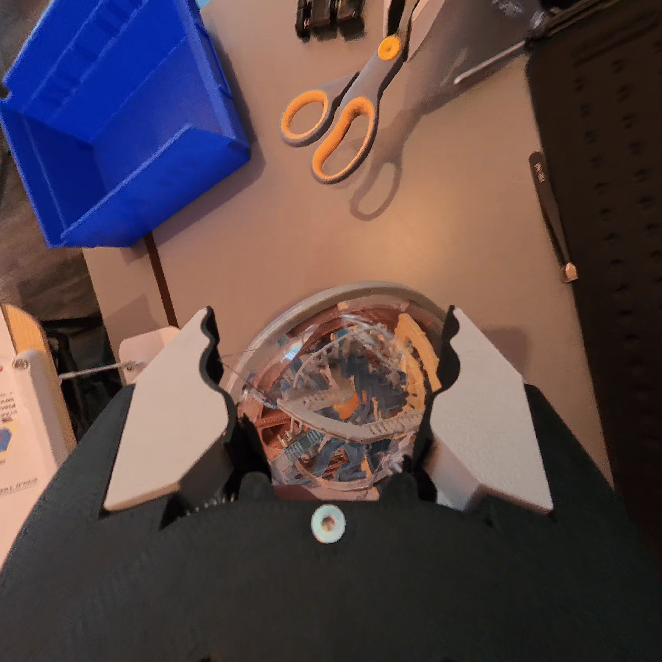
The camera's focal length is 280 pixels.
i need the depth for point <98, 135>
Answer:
44.3cm
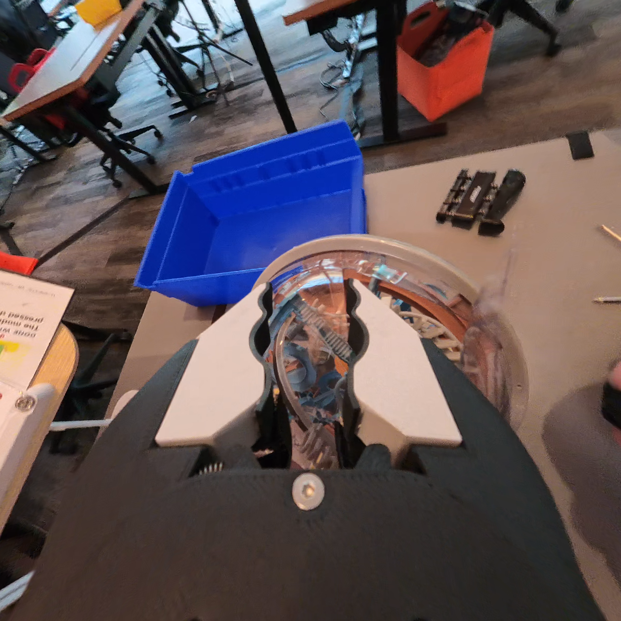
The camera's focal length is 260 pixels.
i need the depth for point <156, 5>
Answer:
174.0cm
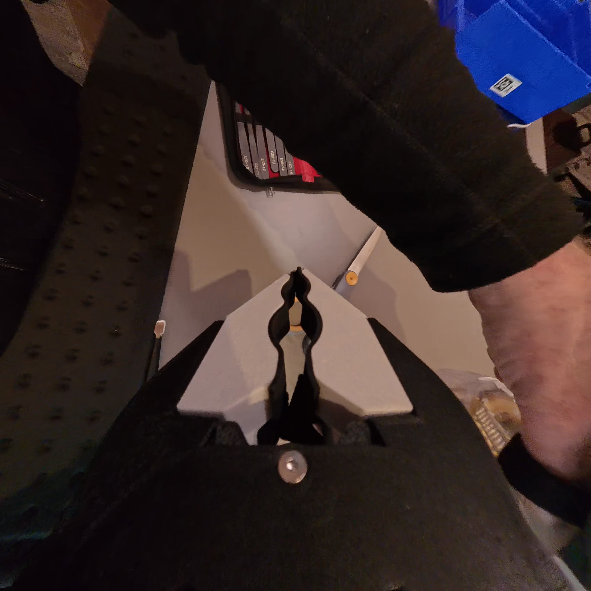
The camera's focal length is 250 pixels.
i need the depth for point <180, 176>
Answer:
24.7cm
